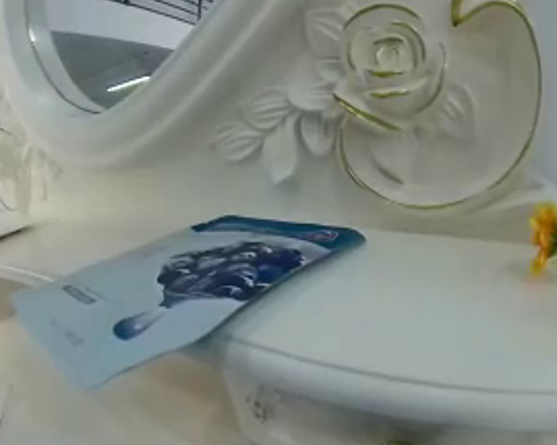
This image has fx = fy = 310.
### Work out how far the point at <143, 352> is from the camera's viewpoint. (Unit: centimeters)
8.7 cm

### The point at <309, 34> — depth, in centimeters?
18.7 cm

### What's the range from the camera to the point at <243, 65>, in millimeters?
206 mm

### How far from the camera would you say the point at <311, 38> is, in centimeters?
18.8 cm

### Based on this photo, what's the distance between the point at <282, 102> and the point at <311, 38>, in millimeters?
43 mm

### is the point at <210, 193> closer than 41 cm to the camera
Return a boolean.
true

